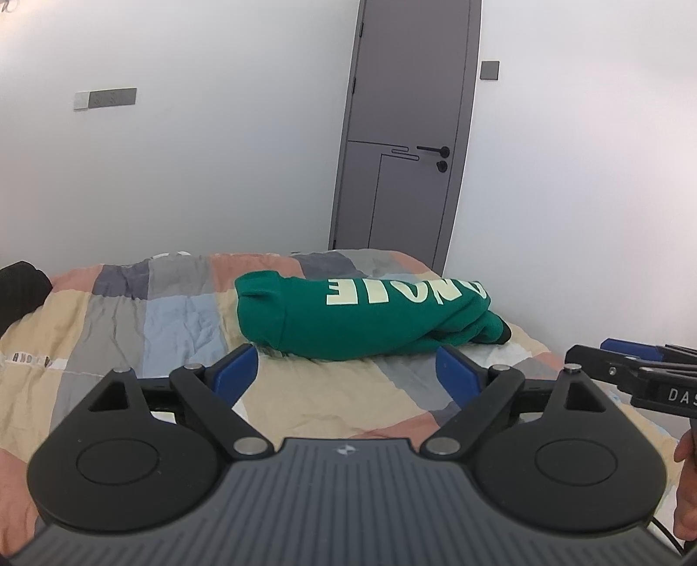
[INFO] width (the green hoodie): 147 millimeters
